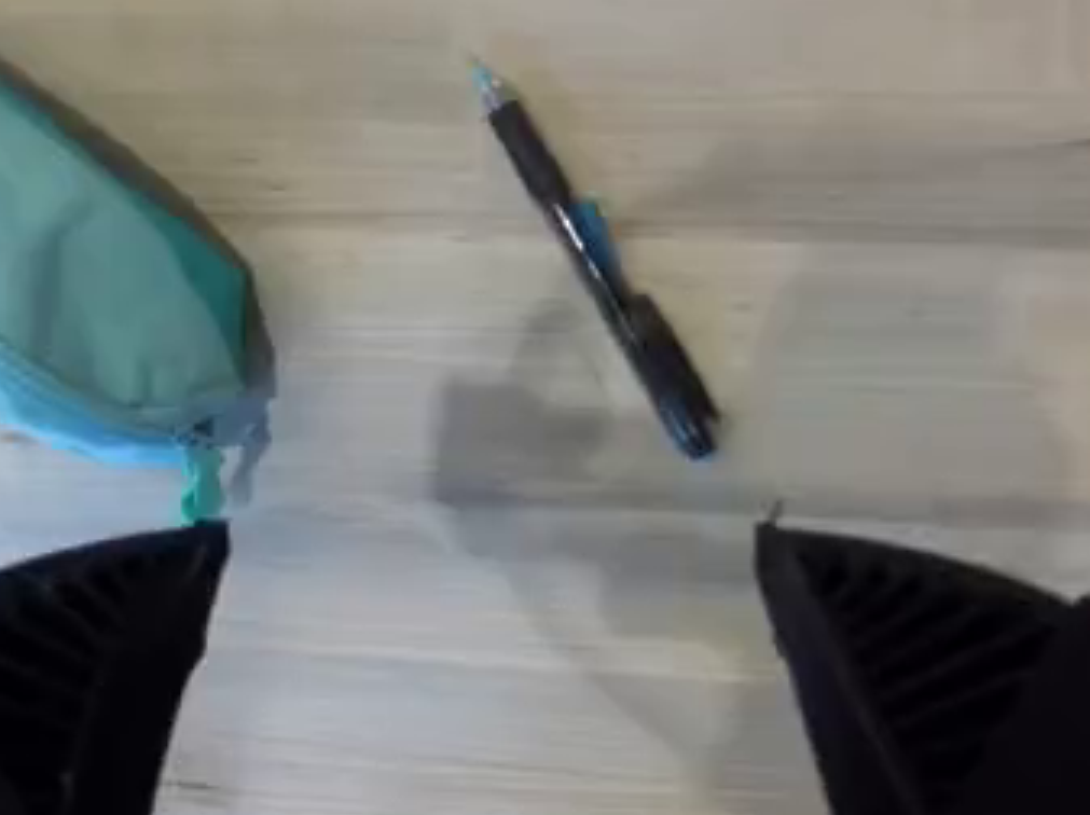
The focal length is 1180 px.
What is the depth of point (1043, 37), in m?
0.36
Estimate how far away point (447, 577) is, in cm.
40.4
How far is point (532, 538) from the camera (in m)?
0.40
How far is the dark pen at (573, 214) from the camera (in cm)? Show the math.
Actual span ≈ 13.9 cm
Endpoints: (491, 73), (710, 450)
Span in pixels = √((710 − 491)² + (450 − 73)²) = 436 px
Distance = focal length × actual span / span in pixels = 1180 × 13.9 / 436 = 37.6 cm
